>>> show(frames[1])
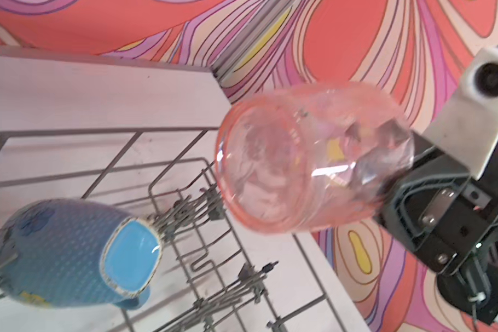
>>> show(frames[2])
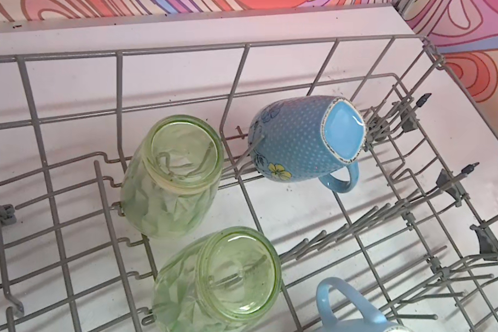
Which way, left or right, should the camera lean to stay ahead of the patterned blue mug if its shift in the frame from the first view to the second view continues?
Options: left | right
right

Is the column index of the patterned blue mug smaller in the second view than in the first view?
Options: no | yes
no

